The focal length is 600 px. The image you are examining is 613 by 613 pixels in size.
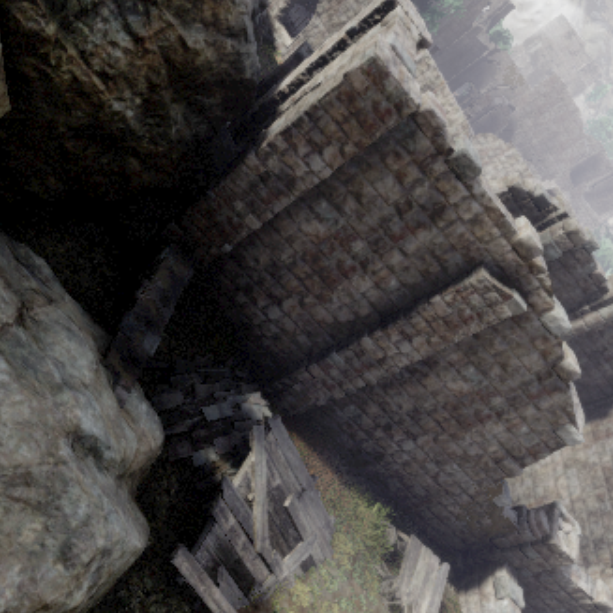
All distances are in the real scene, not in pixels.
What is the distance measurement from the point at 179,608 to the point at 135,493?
2.19 metres

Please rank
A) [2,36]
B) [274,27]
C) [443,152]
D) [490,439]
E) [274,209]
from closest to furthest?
[2,36], [443,152], [274,209], [490,439], [274,27]

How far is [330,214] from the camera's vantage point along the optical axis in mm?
13287

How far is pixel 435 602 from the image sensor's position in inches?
648

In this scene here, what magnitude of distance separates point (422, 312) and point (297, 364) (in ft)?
12.4

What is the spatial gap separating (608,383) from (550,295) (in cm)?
1543

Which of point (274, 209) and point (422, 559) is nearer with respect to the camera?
point (274, 209)

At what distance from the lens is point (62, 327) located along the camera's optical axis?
9832 mm

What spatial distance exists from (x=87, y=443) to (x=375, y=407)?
9335 mm

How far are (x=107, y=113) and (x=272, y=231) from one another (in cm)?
451

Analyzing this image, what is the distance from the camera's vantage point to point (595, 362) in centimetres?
2624

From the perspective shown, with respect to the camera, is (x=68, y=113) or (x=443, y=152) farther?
(x=443, y=152)

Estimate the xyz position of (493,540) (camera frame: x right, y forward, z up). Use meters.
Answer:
(5.77, 19.02, -7.36)

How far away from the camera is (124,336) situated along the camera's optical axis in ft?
36.7

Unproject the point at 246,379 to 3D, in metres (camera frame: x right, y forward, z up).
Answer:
(-1.60, 15.38, -1.93)

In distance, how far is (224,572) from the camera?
1127cm

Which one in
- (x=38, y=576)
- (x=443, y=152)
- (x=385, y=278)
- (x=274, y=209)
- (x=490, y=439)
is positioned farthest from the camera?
(x=490, y=439)

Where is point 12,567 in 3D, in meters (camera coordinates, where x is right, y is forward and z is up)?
(-3.69, 7.06, -3.27)

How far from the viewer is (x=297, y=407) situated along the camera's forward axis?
16.3 meters

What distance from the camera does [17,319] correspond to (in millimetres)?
9092

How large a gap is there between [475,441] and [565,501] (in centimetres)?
1085

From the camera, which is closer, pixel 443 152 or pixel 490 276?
pixel 443 152

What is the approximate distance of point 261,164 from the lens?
12464 millimetres
